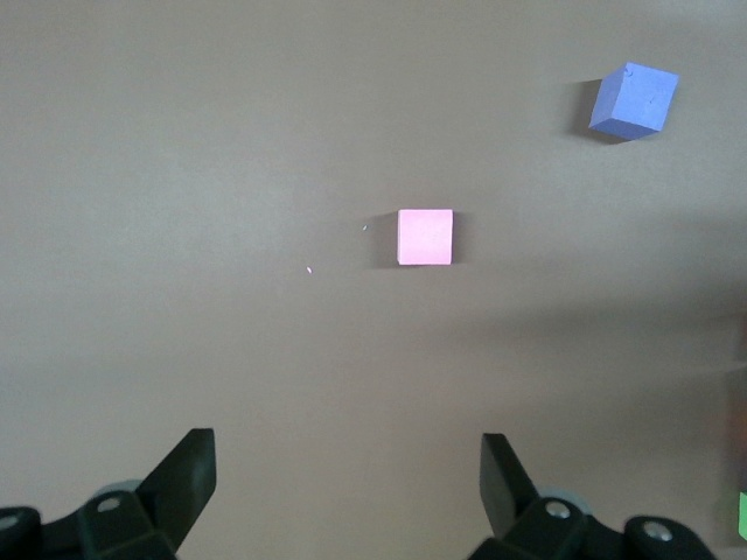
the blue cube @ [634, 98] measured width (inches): 3
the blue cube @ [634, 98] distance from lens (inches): 20
